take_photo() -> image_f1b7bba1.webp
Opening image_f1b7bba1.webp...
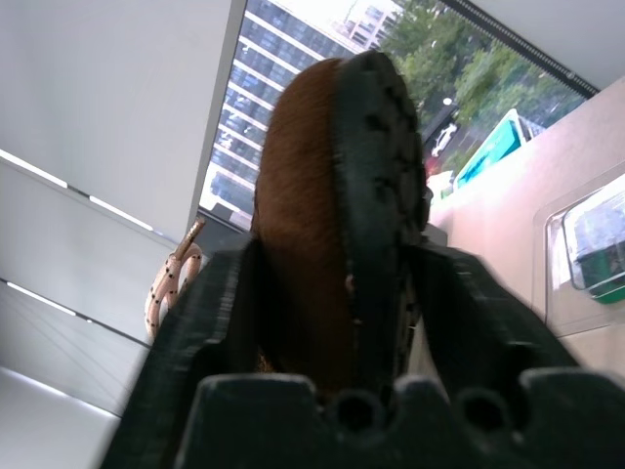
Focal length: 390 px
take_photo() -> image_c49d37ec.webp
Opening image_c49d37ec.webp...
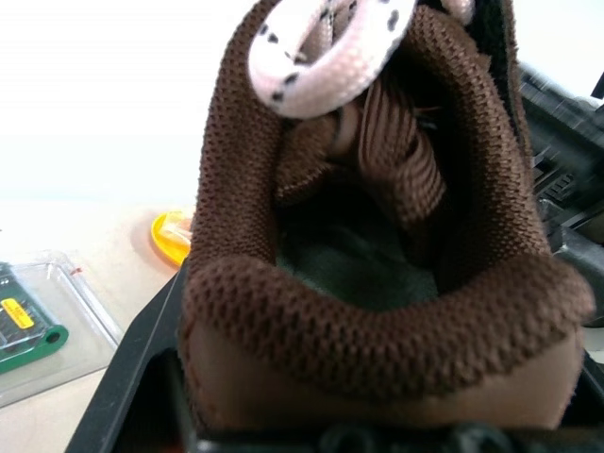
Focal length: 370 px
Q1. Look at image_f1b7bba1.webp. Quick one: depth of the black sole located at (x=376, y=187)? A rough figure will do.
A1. About 0.08 metres.

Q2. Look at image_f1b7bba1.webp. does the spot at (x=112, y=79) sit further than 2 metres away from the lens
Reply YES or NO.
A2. NO.

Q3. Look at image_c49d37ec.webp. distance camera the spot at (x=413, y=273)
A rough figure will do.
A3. About 0.08 metres.

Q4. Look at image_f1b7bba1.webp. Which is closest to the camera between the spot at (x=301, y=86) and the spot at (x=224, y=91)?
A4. The spot at (x=301, y=86).

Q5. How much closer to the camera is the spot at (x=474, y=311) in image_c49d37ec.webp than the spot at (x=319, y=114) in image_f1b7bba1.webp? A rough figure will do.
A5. 0.02 metres.

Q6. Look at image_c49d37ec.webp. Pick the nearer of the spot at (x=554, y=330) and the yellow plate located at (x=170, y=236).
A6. The spot at (x=554, y=330).

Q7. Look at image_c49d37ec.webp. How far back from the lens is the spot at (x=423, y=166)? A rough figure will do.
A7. About 0.06 metres.

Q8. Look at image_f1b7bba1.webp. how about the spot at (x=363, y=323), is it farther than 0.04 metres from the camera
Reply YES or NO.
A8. YES.

